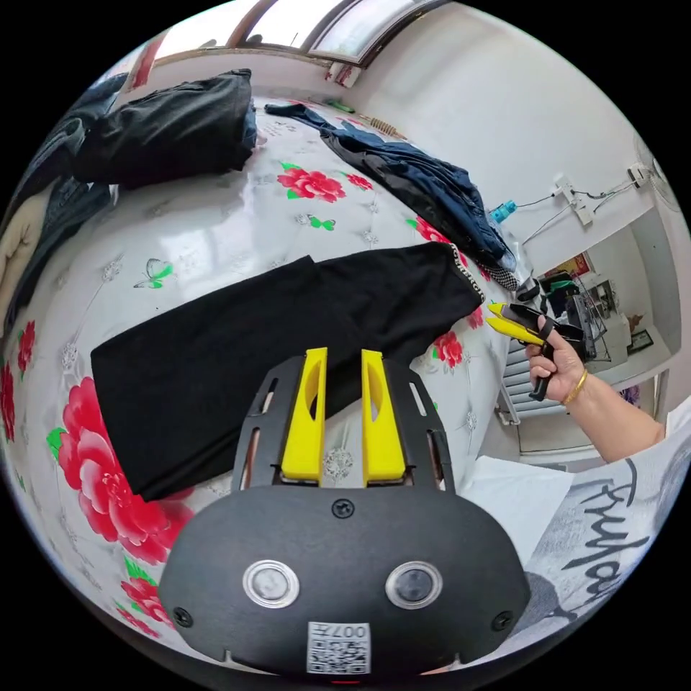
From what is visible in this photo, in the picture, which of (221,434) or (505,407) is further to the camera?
(505,407)

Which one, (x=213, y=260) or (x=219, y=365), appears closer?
(x=219, y=365)

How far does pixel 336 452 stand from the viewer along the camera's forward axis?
185 mm

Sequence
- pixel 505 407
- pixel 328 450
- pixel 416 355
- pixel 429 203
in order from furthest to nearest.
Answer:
pixel 505 407 → pixel 429 203 → pixel 416 355 → pixel 328 450

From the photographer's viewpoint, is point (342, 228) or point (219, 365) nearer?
point (219, 365)

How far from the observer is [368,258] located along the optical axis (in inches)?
10.75

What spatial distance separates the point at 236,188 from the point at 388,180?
0.404 meters

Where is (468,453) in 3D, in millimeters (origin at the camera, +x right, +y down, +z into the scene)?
(190, 162, 259)

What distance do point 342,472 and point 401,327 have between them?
19.0 cm

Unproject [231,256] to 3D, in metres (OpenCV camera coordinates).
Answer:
(-0.136, -0.109, 0.201)

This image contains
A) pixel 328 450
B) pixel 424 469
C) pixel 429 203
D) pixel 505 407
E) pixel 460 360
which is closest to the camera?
pixel 424 469

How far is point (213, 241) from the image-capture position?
19.5cm

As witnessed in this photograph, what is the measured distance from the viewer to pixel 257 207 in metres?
0.239

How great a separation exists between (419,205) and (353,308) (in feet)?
1.486

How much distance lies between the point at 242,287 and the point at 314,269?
8.7cm

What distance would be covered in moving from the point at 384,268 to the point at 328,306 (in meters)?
0.121

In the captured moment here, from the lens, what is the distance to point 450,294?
1.107 feet

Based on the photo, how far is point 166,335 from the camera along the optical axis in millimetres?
143

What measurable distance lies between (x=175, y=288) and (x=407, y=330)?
281mm

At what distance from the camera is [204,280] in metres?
0.179

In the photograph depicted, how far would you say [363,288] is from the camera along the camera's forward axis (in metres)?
0.257

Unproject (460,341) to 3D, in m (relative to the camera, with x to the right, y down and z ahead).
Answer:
(0.206, -0.015, 0.335)

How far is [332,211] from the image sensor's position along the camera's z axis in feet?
0.999
